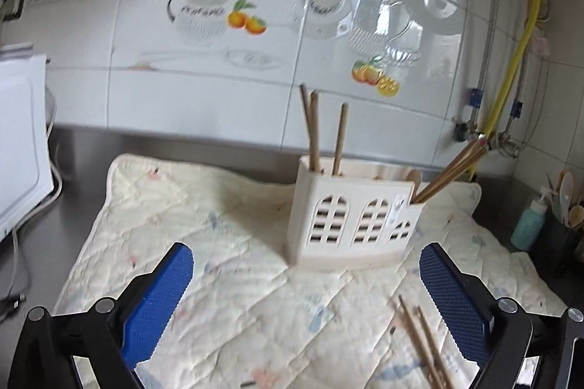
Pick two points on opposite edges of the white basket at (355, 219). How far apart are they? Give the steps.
Physical size ~ 15.5 cm
Edge pixels: (349, 267), (362, 161)
Size in pixels = sqrt((362 - 349)**2 + (267 - 161)**2) = 107 px
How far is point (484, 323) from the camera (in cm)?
5.8
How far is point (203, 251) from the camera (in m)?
0.36
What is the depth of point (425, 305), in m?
0.33
